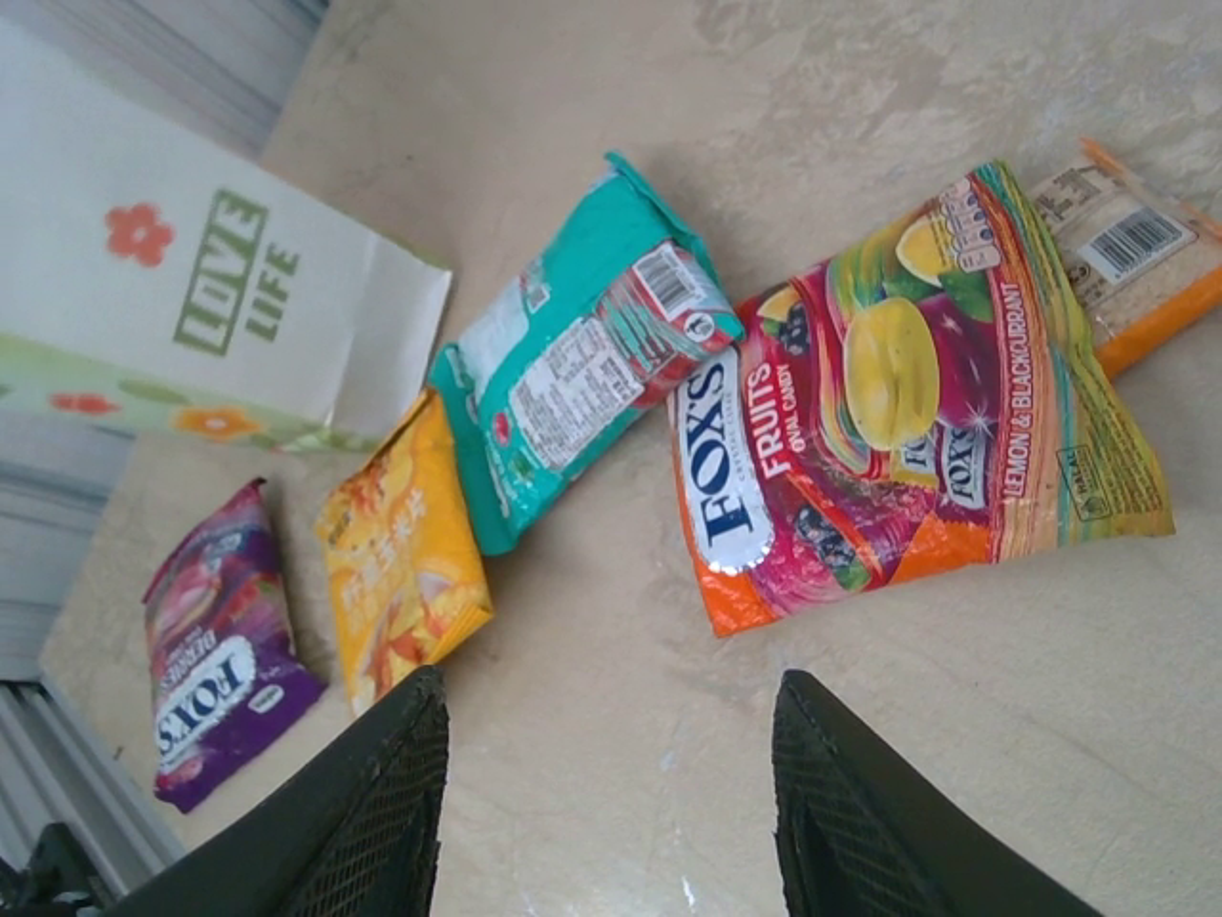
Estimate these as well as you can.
Treated as a south-up map, would the teal packet near (608, 319) lie to the north of the purple packet near (231, 686)?
A: yes B: no
-> B
Viewed from the camera, which direction does the teal packet near (608, 319) move if it trades places with the yellow-orange packet near (405, 568): left or right?
A: left B: right
-> A
To carry the purple packet near (231, 686) over to the teal packet near (608, 319), should the arm head toward the left side of the frame?
A: yes B: no
-> B
To tow the yellow-orange packet near (405, 568) closer to the centre of the photo, which side of it should the rope be tied to, left or right?
A: left B: right
-> B
